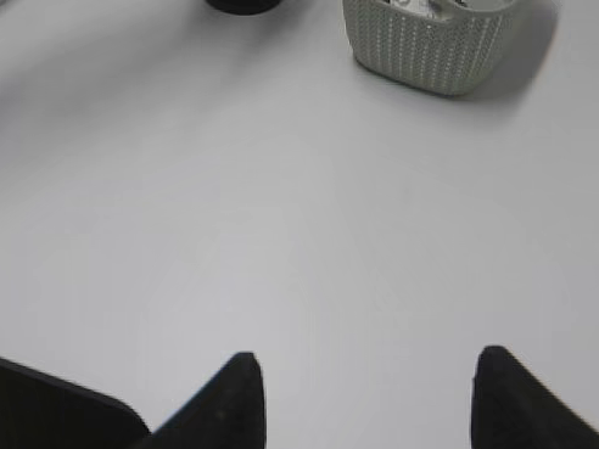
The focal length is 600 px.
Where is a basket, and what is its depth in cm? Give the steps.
Pixel: (442, 51)
Edge pixels: (352, 47), (508, 47)
Span in the image = 508 - 352 = 156 px
Actual span ~ 12.9 cm
Depth = focal length * actual span / span in the image = 600 * 12.9 / 156 = 49.6 cm
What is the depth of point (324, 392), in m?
0.352
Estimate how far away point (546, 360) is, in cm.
37.5
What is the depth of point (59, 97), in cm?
47.5
